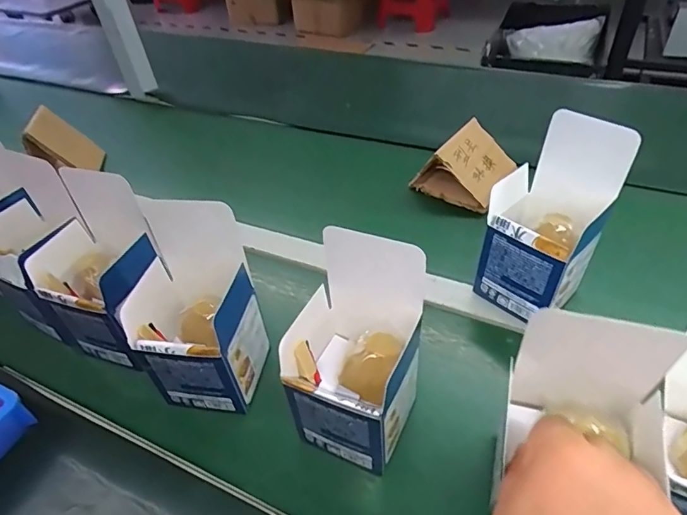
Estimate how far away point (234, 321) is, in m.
0.395
